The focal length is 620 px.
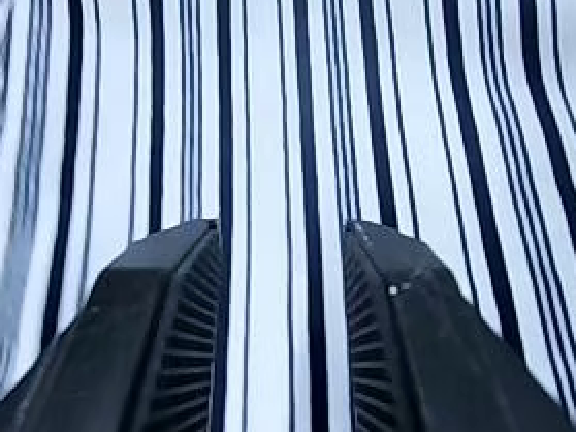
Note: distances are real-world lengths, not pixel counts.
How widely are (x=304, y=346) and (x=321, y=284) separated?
1.4cm

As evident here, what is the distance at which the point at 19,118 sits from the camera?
0.166 meters

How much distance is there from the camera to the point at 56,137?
0.529 ft

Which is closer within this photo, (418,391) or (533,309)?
(418,391)

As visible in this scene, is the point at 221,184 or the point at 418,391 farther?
the point at 221,184

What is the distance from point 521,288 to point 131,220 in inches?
3.48

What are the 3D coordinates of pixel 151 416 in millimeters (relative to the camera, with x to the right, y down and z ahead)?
(-13, 19, 61)

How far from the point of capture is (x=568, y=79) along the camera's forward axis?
147mm

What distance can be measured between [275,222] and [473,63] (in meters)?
0.064

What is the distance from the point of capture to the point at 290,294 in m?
0.133

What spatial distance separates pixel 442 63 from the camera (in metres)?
0.155

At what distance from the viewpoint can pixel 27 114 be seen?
16.5 centimetres

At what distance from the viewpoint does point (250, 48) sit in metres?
0.167

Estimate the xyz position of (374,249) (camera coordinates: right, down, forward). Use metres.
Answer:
(0.012, 0.004, 0.083)

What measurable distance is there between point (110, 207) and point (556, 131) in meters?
0.106

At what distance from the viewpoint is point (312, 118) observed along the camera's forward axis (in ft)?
0.505

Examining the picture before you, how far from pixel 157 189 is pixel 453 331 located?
9.9cm

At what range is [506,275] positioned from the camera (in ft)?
0.422

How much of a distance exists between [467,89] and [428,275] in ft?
0.294

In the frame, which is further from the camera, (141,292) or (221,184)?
(221,184)

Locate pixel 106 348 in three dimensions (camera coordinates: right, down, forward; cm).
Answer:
(-1.9, 1.4, 6.5)
